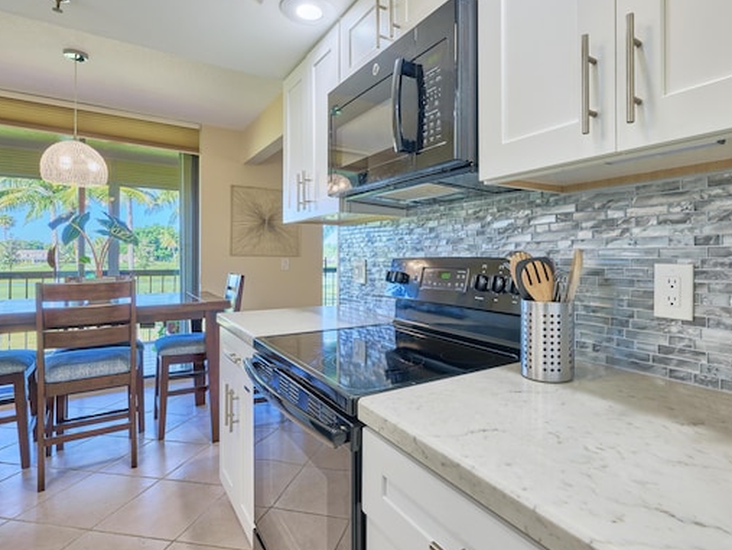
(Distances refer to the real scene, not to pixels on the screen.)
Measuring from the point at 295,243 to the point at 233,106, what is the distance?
1.48 meters

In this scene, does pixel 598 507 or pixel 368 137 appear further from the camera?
pixel 368 137

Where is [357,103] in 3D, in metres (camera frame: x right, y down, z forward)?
(-0.03, -0.59, 1.38)

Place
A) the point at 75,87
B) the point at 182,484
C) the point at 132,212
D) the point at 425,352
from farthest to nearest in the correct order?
the point at 132,212, the point at 75,87, the point at 182,484, the point at 425,352

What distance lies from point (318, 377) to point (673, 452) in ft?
2.16

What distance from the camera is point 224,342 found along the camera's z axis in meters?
1.85

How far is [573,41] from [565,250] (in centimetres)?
54

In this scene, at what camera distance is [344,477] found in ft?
2.79

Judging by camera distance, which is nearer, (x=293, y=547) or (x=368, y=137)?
(x=293, y=547)

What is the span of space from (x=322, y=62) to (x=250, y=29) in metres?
0.33

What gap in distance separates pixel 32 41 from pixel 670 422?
11.0 ft

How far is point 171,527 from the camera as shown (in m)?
1.78

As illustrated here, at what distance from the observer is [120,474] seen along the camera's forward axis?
7.22 ft

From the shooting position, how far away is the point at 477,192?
4.49 ft

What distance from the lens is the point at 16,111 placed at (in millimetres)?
3023

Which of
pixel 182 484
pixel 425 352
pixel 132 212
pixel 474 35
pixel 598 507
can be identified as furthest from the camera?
pixel 132 212

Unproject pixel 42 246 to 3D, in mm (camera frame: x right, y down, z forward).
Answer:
(-2661, -242, 3323)

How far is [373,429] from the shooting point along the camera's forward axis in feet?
2.55

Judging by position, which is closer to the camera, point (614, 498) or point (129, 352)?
point (614, 498)

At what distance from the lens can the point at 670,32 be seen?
25.0 inches

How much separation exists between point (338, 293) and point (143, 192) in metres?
2.52

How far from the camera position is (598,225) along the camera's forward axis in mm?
1048

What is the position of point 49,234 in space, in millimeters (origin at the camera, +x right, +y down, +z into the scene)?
(-2607, -338, 3328)
